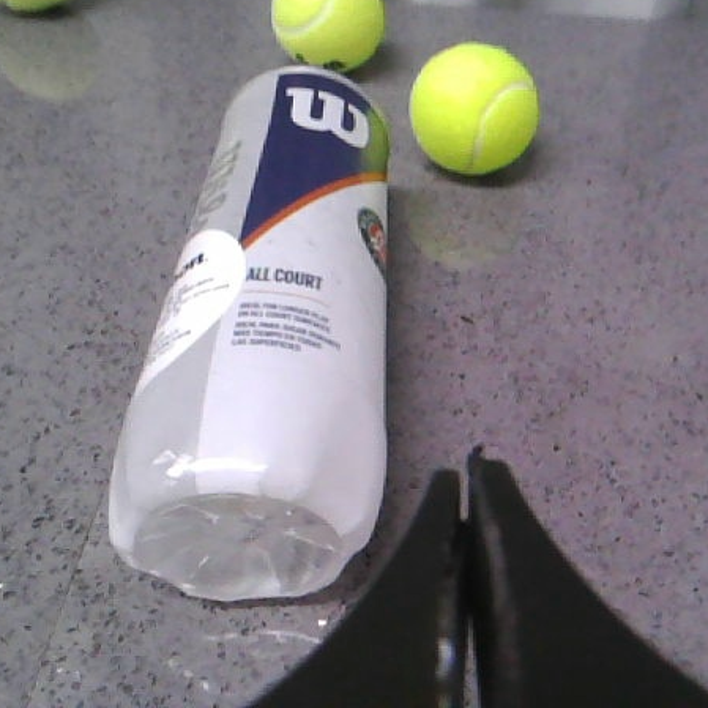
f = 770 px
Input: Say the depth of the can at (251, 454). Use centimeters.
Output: Approximately 19.5 centimeters
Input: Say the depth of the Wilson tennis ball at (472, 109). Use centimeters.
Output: Approximately 38.0 centimeters
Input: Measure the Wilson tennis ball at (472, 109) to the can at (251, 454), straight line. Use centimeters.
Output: Approximately 23.6 centimeters
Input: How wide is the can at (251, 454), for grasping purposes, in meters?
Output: Approximately 0.070 meters
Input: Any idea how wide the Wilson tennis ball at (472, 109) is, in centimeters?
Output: Approximately 6.5 centimeters
